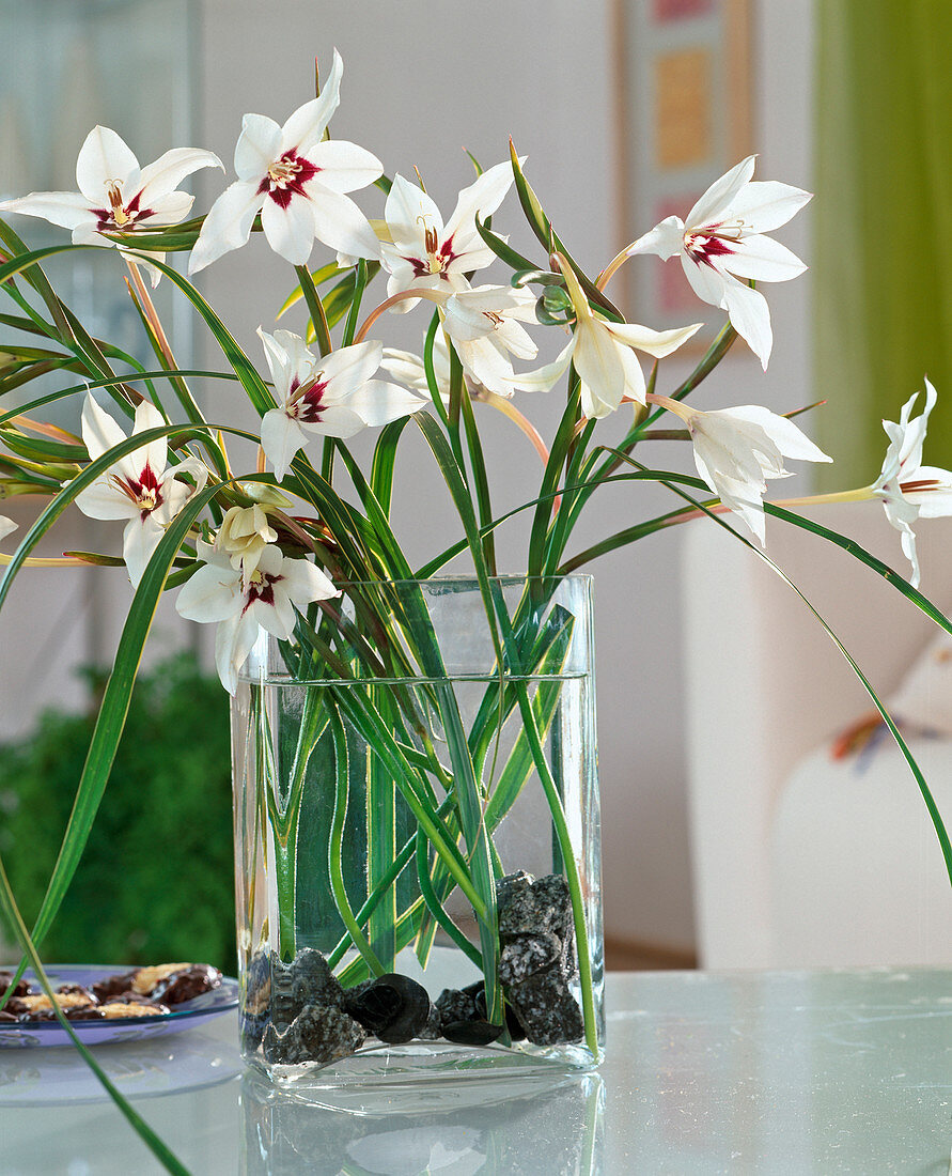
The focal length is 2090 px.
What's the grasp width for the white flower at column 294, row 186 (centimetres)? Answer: 8.0cm.
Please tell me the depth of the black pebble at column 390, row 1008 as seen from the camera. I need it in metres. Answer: 0.914m.
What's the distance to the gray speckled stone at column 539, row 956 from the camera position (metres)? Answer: 0.916m.
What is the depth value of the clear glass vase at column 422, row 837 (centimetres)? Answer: 90.6cm.
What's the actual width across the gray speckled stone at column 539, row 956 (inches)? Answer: 1.3in.
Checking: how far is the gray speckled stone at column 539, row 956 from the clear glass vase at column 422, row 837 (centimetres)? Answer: 7.4cm.
